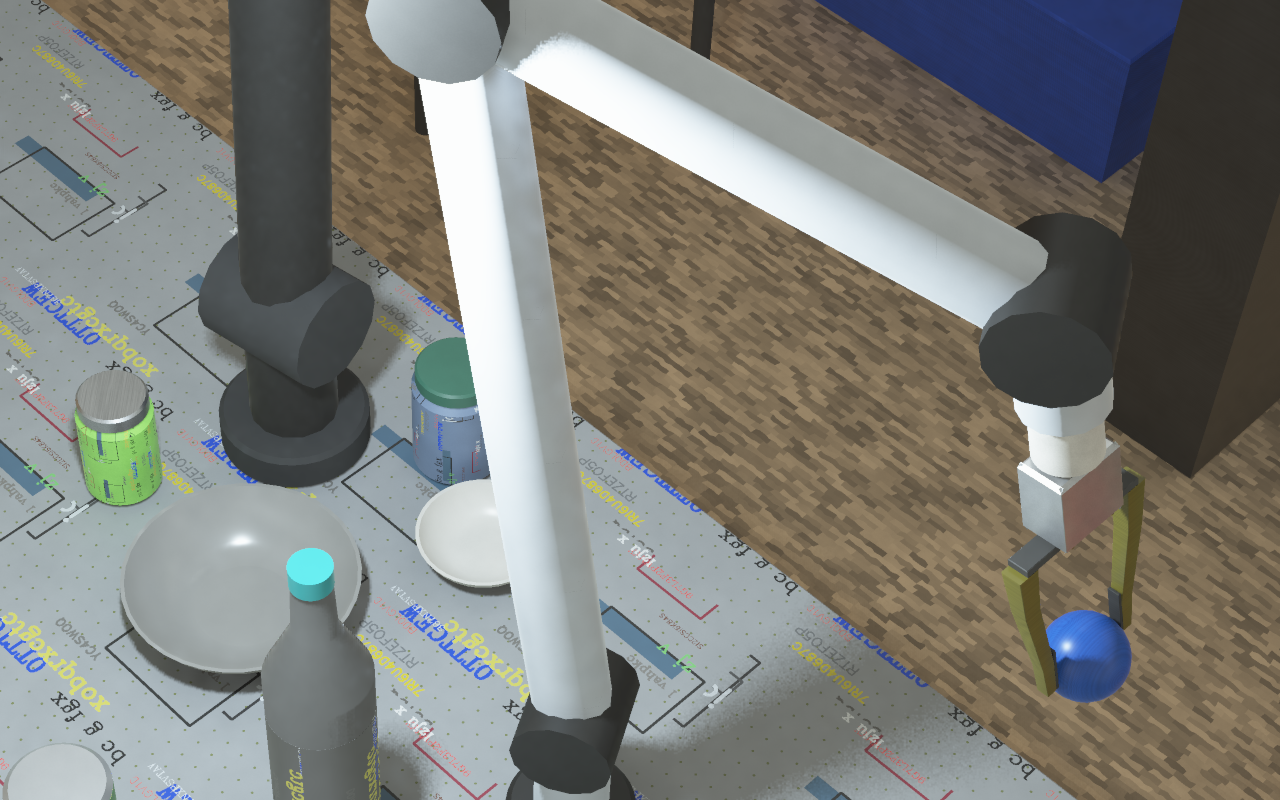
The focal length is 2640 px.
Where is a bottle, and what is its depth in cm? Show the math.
Pixel: (320, 695)
Edge pixels: (261, 678), (374, 672)
Size in pixels = √((374 - 261)² + (678 - 672)²) = 113 px
Actual size ≈ 7.5 cm
Depth = focal length × actual size / size in pixels = 2640 × 7.5 / 113 = 175.2 cm
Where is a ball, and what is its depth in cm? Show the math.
Pixel: (1089, 655)
Edge pixels: (1084, 610), (1097, 700)
Size in pixels = √((1097 - 1084)² + (700 - 610)²) = 91 px
Actual size ≈ 5.5 cm
Depth = focal length × actual size / size in pixels = 2640 × 5.5 / 91 = 159.6 cm
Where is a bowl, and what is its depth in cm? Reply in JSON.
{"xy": [463, 535], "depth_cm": 208.6}
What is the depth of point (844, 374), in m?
3.464
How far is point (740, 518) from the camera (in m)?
3.293
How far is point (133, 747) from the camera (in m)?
1.944
